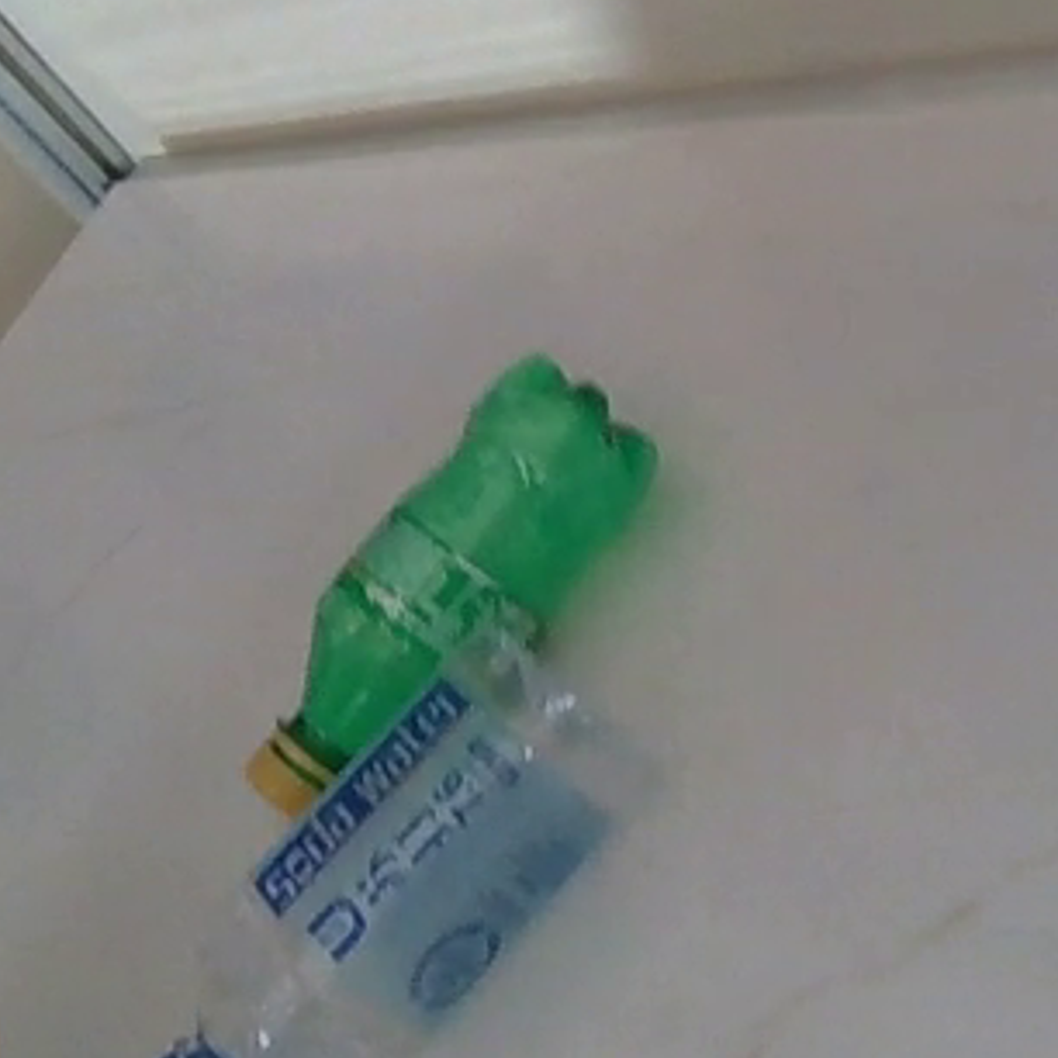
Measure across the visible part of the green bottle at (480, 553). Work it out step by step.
Physical size ≈ 15.8 cm
Opposite edges: (277, 803), (605, 401)
Size in the image = √((605 - 277)² + (803 - 401)²) = 519 px
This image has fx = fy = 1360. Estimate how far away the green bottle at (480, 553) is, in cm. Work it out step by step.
Distance from the camera = focal length × physical size / size in the image = 1360 × 15.8 / 519 = 41.4 cm
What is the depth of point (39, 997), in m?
0.45
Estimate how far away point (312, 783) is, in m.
0.41
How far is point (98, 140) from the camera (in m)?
0.82
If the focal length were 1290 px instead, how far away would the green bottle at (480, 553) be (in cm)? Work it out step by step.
Distance from the camera = focal length × physical size / size in the image = 1290 × 15.8 / 519 = 39.3 cm
